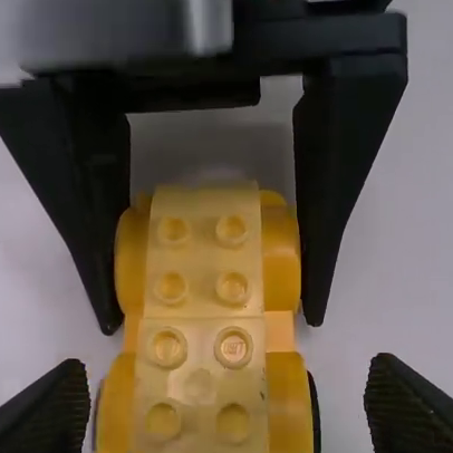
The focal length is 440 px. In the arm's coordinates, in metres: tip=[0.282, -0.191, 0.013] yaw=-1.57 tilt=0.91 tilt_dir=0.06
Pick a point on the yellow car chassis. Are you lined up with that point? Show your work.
Yellow car chassis: pixel (280, 336)
Going straight down, the gripper lands at: (230, 383)
Gap right in the picture ≈ 0.013 m
Gap up in the picture ≈ 0.014 m
Picture right, in the arm's axes = (cos(yaw), sin(yaw)) = (cos(-1.57), sin(-1.57)) = (0.001, -1.000)
Picture up, in the arm's axes = (-sin(yaw), cos(yaw)) = (1.000, 0.001)
Move = gap right × picture right + gap up × picture up = 0.013 × (0.001, -1.000) + 0.014 × (1.000, 0.001) = (0.014, -0.013) m
New position = tip + move = (0.282, -0.191) + (0.014, -0.013) = (0.296, -0.204) m
Distance to move = √(0.014² + (-0.013)²) = 0.019 m
Lined up (within 0.02 m)? 0.019 < 0.02, so yes
